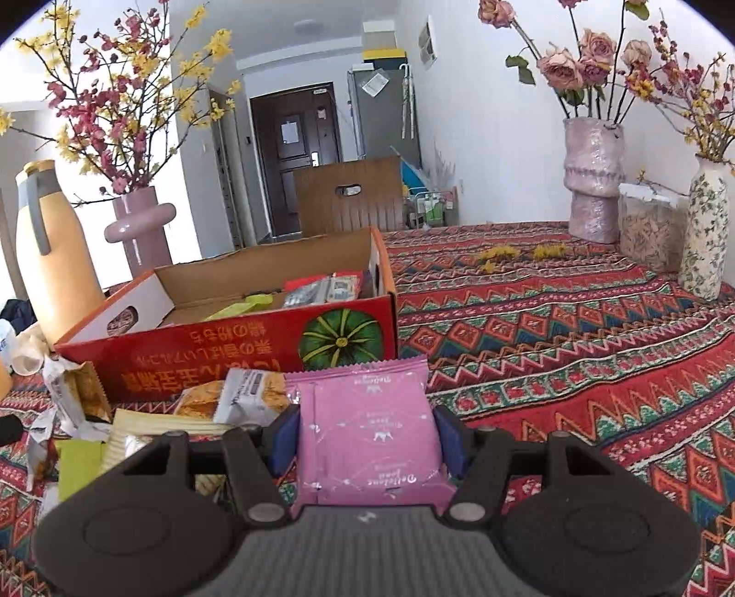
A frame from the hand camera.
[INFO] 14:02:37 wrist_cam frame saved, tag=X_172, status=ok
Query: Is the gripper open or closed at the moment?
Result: The gripper's jaws are apart, with a pink packet between them.
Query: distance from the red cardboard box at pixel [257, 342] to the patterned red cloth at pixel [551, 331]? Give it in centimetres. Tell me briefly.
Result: About 25.0 centimeters apart.
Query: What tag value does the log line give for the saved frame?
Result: X_172
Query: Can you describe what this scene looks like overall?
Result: A table covered with a patterned red cloth holds an open cardboard box, several wrapped packets and vases of flowers. A gripper is in the foreground with a pink packet at its jaws. Behind the table are a wooden chair, white walls and a dark door.
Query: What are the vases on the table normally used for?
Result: They are used to hold and display flowers.
